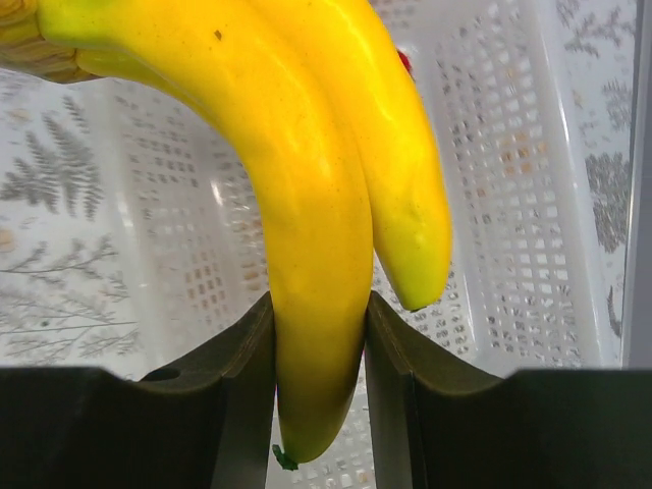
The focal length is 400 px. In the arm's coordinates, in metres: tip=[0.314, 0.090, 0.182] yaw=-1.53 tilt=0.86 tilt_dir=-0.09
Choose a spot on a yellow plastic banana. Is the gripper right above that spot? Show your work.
Yellow plastic banana: at (216, 50)
Going straight down, the gripper lands at: (322, 300)
Gap right in the image ~ -0.032 m
Gap up in the image ~ 0.068 m
Image right, in the arm's axes = (cos(yaw), sin(yaw)) = (cos(-1.53), sin(-1.53)) = (0.041, -0.999)
Image up, in the arm's axes = (-sin(yaw), cos(yaw)) = (0.999, 0.041)
Move = gap right * image right + gap up * image up = -0.032 * (0.041, -0.999) + 0.068 * (0.999, 0.041) = (0.067, 0.035) m
Goal = tip + move = (0.314, 0.090) + (0.067, 0.035) = (0.381, 0.125) m
Distance to move = sqrt(0.067**2 + 0.035**2) = 0.076 m
Lined up (within 0.02 m)? 0.076 >= 0.02, so no
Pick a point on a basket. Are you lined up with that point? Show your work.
Basket: at (522, 305)
Going straight down, the gripper lands at: (322, 300)
Gap right in the image ~ 0.170 m
Gap up in the image ~ -0.028 m
Image right, in the arm's axes = (cos(yaw), sin(yaw)) = (cos(-1.53), sin(-1.53)) = (0.041, -0.999)
Image up, in the arm's axes = (-sin(yaw), cos(yaw)) = (0.999, 0.041)
Move = gap right * image right + gap up * image up = 0.170 * (0.041, -0.999) + (-0.028) * (0.999, 0.041) = (-0.021, -0.171) m
Goal = tip + move = (0.314, 0.090) + (-0.021, -0.171) = (0.293, -0.081) m
Distance to move = sqrt((-0.021)**2 + (-0.171)**2) = 0.172 m
Lined up (within 0.02 m)? 0.172 >= 0.02, so no
